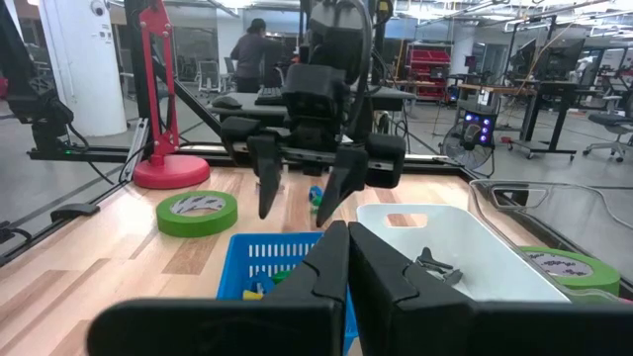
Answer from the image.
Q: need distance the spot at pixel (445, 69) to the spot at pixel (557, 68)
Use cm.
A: ~118.0 centimetres
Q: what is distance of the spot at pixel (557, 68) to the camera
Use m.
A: ~3.497 metres
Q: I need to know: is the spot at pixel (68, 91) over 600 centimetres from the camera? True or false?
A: false
